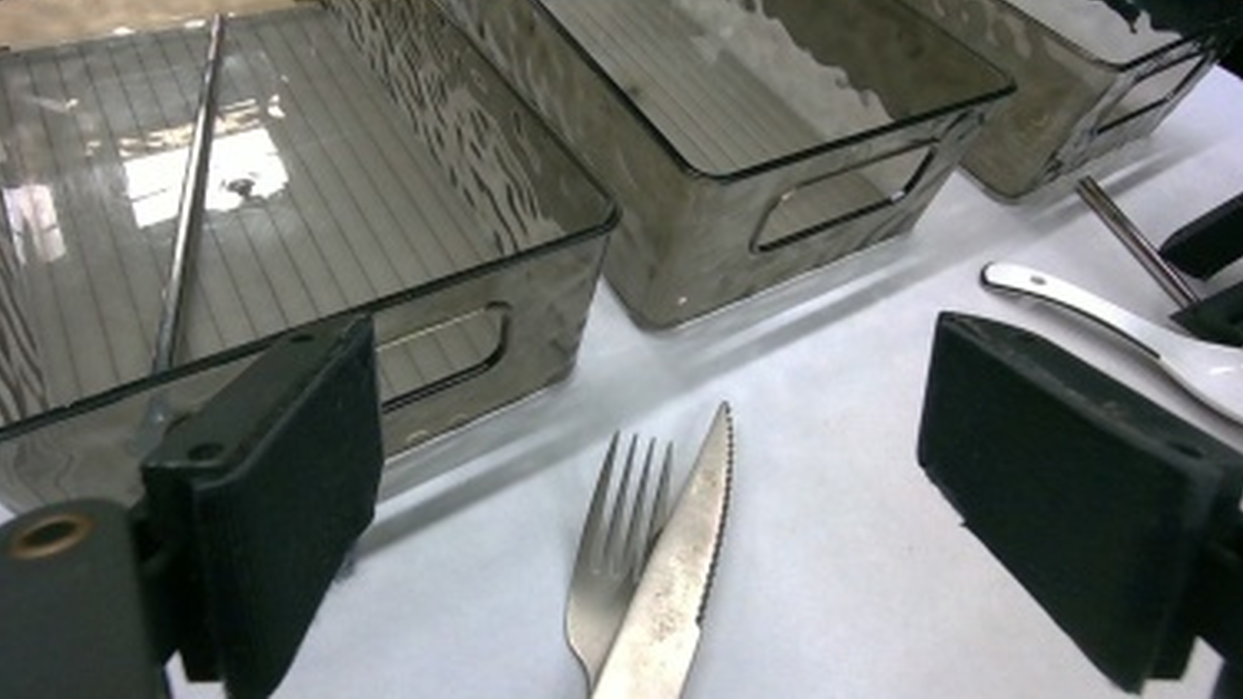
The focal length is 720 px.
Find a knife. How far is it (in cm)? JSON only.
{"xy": [657, 641], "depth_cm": 18.9}
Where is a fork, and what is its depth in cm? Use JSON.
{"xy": [624, 531], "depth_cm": 21.5}
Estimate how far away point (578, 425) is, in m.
0.235
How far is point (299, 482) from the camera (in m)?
0.073
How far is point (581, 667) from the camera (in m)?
0.190
